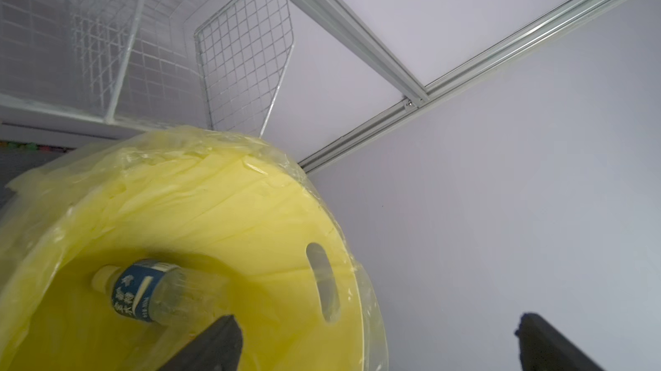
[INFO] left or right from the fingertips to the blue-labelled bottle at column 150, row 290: Left.
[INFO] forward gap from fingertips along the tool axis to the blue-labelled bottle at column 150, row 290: 14 cm.
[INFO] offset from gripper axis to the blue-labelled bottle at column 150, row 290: 22 cm to the left / 13 cm down.
